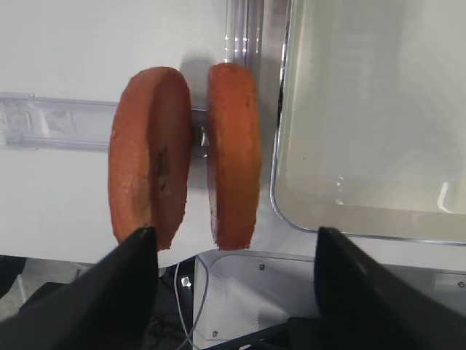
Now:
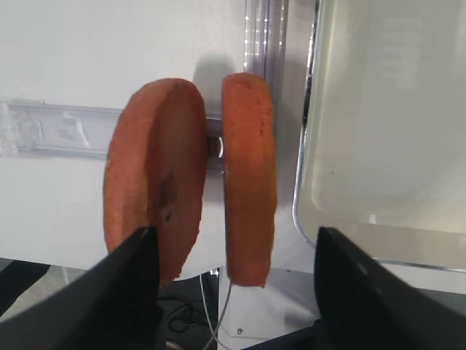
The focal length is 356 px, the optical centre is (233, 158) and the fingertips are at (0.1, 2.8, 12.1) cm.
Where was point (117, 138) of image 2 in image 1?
[121, 112]
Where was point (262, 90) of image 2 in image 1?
[246, 74]
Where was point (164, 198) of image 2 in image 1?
[160, 168]
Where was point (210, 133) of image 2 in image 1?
[194, 123]
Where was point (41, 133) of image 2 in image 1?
[29, 124]
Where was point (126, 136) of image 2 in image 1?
[129, 110]
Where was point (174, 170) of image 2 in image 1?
[168, 146]
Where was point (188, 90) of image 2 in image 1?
[178, 78]
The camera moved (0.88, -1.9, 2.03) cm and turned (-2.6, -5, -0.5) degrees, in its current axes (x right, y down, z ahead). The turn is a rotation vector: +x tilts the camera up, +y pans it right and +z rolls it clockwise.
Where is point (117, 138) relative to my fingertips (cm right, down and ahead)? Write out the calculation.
Same point in image 1: (121, 112)
Lens distortion: small
Without the rotation = (121, 112) rotated by (2.6, 5, 0.5) degrees = (154, 96)
Shift in y = 96 - 138 = -42 px
Pixels from centre = 96 - 158 = -62 px
Depth = (focal length * move down - pixels from centre * move ahead) / shift = (356 * (-1.9) - (-62) * 2.03) / (-42) = (-676.4 - (-125.86)) / (-42) = -550.54 / (-42) = 13.1 cm
Right of the camera = (x - centre x) * depth / focal length = (117 - 233) * 13.1 / 356 = -4.3 cm
Down from the camera = (y - centre y) * depth / focal length = (138 - 158) * 13.1 / 356 = -0.7 cm
Offset = (right, down, depth) - fingertips = (-4.3, -0.7, 13.1) - (0.1, 2.8, 12.1) = (-4.4, -3.5, 1.0) cm
Would the fingertips close on that exact spot? no
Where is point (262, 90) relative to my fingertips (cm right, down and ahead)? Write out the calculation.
Same point in image 1: (246, 74)
Lens distortion: small
Without the rotation = (246, 74) rotated by (2.6, 5, 0.5) degrees = (278, 56)
Shift in y = 56 - 90 = -34 px
Pixels from centre = 56 - 158 = -102 px
Depth = (focal length * move down - pixels from centre * move ahead) / shift = (356 * (-1.9) - (-102) * 2.03) / (-34) = (-676.4 - (-207.06)) / (-34) = -469.34 / (-34) = 13.8 cm
Right of the camera = (x - centre x) * depth / focal length = (262 - 233) * 13.8 / 356 = 1.1 cm
Down from the camera = (y - centre y) * depth / focal length = (90 - 158) * 13.8 / 356 = -2.6 cm
Offset = (right, down, depth) - fingertips = (1.1, -2.6, 13.8) - (0.1, 2.8, 12.1) = (1.0, -5.4, 1.7) cm
Would the fingertips close on that exact spot? no
